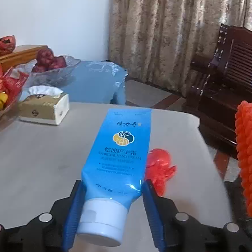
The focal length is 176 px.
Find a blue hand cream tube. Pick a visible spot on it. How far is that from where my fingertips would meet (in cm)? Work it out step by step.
Where the fingertips would meet: pixel (112, 184), depth ≈ 13.1 cm
Blue hand cream tube: pixel (119, 156), depth ≈ 13.4 cm
Ahead = object depth − fingertip depth = 13.4 − 13.1 = 0.3 cm
Right of the fingertips ≈ 0.5 cm
Down from the fingertips ≈ -2.1 cm
Straight-line distance = √(ahead² + right² + down²) = √(0.3² + 0.5² + (-2.1)²) = 2.2 cm
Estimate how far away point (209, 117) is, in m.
1.10
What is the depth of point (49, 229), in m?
0.07
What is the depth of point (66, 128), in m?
0.42
